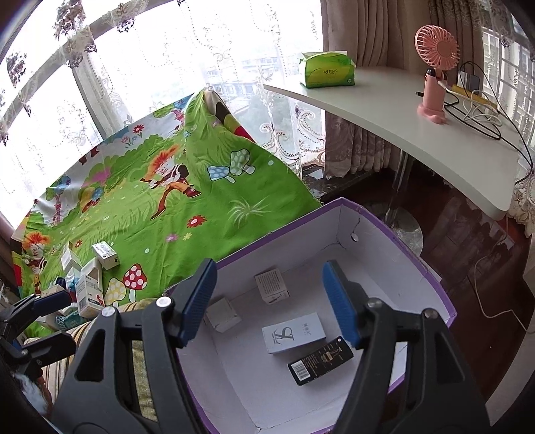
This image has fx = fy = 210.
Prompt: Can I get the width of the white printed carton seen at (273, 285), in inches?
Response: That'd be about 1.6 inches.

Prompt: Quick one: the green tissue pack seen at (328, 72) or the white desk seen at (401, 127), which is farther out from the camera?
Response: The green tissue pack is more distant.

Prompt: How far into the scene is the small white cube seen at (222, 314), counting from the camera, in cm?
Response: 27.9 centimeters, roughly.

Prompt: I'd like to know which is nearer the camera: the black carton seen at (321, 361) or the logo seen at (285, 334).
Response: The black carton.

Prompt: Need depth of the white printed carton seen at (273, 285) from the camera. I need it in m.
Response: Approximately 0.295 meters.

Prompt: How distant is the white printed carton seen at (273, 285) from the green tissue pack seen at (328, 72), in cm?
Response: 47.6 centimeters or so.

